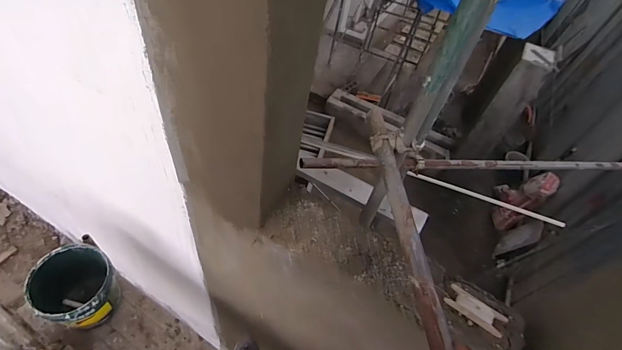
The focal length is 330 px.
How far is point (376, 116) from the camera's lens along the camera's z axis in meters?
1.013

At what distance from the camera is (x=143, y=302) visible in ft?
4.960

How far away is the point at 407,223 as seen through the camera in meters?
0.816

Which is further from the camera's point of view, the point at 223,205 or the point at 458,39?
the point at 223,205

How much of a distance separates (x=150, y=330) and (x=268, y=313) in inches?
21.48

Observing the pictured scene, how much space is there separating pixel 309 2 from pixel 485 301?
847 millimetres

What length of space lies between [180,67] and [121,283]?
1.289m

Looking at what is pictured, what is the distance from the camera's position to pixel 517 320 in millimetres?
883

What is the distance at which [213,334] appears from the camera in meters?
2.539

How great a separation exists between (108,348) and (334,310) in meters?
1.072

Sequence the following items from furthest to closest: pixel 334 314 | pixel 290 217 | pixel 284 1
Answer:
1. pixel 334 314
2. pixel 290 217
3. pixel 284 1

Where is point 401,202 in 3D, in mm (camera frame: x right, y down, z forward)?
(226, 72, 851)

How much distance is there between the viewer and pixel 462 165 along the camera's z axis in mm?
1597

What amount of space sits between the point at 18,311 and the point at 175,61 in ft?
5.129

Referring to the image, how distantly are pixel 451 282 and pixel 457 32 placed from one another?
0.641 metres

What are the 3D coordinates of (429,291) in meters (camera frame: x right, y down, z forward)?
(0.256, 0.254, 0.733)

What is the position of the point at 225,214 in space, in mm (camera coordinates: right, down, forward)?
(-269, 126, 1010)

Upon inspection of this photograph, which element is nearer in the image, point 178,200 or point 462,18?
point 462,18

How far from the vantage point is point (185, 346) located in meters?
1.427

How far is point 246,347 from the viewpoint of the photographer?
4.645ft

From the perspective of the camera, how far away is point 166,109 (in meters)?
0.826

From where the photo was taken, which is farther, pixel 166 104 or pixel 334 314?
pixel 334 314

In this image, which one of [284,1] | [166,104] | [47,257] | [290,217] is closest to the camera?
[284,1]
